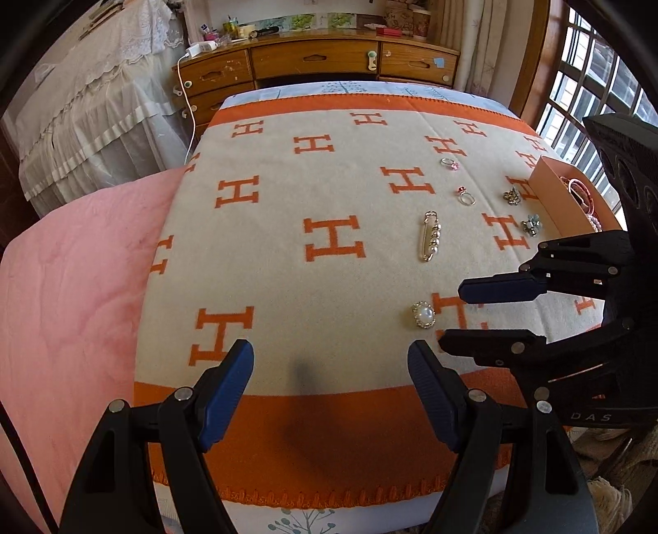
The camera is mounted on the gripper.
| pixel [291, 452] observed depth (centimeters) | 12.7 |
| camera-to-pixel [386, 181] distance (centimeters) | 23.5 |
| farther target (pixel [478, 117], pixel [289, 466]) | pixel [478, 117] |
